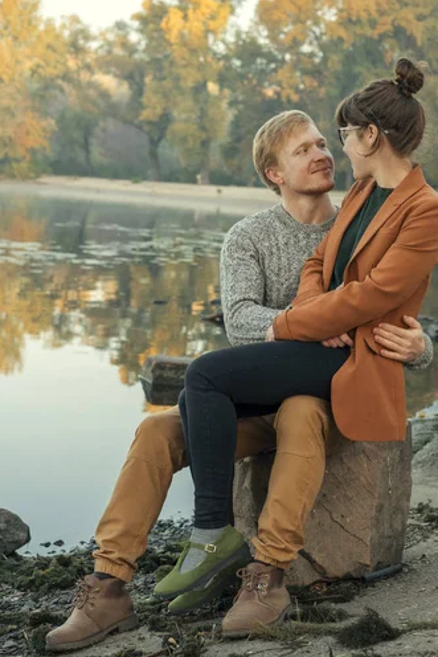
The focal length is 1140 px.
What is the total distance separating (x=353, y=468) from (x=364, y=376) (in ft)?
1.56

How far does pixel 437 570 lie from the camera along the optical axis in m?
4.29

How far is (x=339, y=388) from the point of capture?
387 centimetres

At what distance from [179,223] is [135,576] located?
106ft

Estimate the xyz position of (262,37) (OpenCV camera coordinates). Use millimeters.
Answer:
(2434, -16173, 63494)

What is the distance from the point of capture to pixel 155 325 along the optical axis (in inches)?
583

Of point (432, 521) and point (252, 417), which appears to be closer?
point (252, 417)

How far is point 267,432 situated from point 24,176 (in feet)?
197

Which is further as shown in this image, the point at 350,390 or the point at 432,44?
the point at 432,44

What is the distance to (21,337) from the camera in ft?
43.2

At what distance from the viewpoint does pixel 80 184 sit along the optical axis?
59785 mm

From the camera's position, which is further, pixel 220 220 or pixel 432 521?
pixel 220 220

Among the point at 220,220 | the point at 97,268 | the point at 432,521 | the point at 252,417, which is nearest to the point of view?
the point at 252,417

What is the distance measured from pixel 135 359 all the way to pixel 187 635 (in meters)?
8.44

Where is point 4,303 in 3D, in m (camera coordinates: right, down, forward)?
(-2.96, -0.34, 15.77)

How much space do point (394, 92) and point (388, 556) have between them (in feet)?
5.69

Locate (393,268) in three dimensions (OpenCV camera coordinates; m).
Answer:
(0.60, -0.21, 3.89)

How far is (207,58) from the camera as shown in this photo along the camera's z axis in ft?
209

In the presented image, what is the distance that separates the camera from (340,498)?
426 cm

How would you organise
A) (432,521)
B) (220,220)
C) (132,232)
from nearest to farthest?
(432,521), (132,232), (220,220)

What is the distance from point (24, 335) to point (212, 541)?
379 inches

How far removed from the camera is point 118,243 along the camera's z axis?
2732 cm

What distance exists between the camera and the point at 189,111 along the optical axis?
2406 inches
